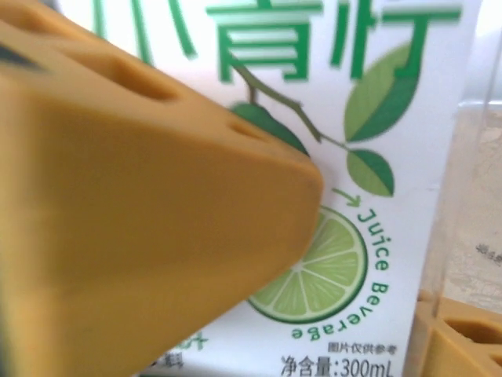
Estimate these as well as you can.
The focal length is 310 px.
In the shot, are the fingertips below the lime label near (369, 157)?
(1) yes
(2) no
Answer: 1
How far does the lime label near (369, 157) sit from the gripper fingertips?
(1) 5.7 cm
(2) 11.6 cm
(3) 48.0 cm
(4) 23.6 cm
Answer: 1
